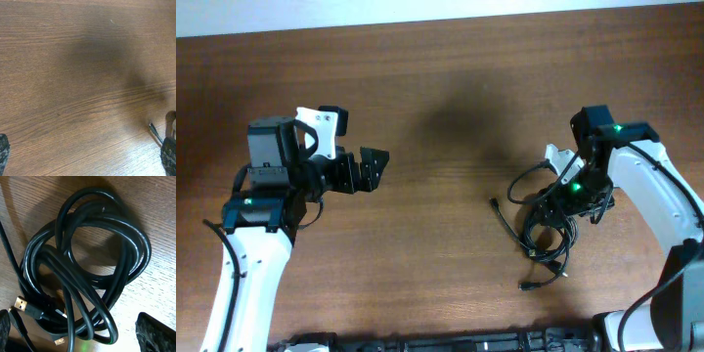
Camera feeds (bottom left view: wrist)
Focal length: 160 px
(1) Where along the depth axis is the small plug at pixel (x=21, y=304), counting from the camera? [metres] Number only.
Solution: 0.160
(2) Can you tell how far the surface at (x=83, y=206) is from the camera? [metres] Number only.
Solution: 0.114
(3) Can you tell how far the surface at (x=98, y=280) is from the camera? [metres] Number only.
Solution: 0.141
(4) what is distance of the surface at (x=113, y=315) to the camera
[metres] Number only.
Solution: 0.191
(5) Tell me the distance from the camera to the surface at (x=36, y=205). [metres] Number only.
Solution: 0.139
